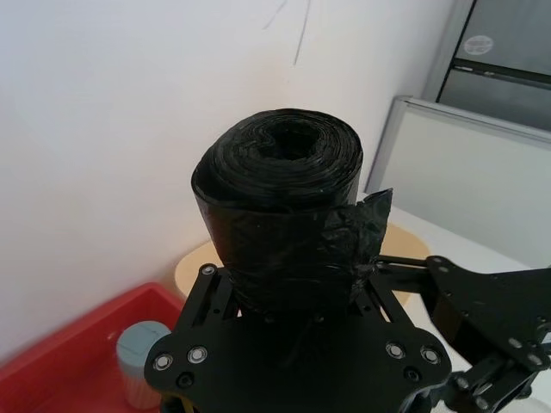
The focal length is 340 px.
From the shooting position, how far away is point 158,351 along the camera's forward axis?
0.107m

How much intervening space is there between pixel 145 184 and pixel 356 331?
29.6 centimetres

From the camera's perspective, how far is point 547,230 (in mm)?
755

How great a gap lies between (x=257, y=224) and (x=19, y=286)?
0.975 feet

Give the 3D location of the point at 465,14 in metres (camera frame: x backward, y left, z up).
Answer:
(-0.843, -0.479, 0.485)

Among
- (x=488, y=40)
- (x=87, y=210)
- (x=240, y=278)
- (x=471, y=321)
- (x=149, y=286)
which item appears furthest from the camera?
(x=488, y=40)

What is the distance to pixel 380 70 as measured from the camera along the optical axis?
0.683m

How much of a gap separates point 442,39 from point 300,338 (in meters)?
1.007

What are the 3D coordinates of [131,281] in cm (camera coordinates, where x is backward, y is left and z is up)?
(-39.3, 16.7, -8.7)

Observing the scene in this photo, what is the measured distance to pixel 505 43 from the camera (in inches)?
32.60

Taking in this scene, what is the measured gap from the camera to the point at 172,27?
0.970 feet

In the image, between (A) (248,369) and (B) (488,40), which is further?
(B) (488,40)

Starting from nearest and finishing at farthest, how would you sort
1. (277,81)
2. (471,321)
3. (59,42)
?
(471,321), (59,42), (277,81)

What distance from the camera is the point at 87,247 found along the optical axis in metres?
0.326

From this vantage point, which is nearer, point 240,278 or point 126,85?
point 240,278

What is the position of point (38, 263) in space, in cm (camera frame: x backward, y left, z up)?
(-29.3, 20.6, -5.0)

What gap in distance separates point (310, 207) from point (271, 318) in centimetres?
4.9

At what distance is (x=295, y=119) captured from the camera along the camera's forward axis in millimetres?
110

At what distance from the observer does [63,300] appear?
329mm

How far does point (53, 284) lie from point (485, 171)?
2.783ft

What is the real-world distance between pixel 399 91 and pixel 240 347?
0.850 m

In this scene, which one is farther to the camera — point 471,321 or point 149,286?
point 149,286

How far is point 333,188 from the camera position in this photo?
90mm
